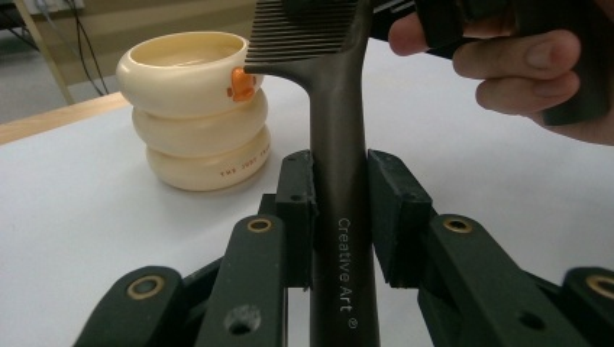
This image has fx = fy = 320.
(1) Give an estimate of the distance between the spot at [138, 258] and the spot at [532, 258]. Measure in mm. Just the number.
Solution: 256
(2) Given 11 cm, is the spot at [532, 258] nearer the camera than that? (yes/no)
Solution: no
